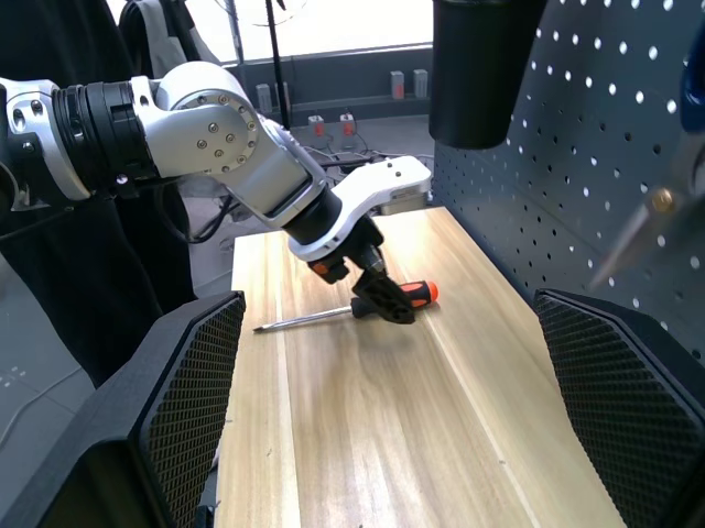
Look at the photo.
**Question:** Which one is more distant from the lens: point (668,415) or point (429,433)?
**Answer:** Point (429,433), by depth.

**Question:** Which of point (684,283) or point (575,198) is the shorter distance from the camera?
**Answer:** Point (684,283), by the look of it.

**Question:** As seen in the photo, which lies farther from the camera: point (307,257) or point (267,252)?
**Answer:** Point (267,252) is farther.

**Question:** How far away from the viewer does point (600,30) sit in cm? No need to be exact.
**Answer:** I'd estimate 29 cm.

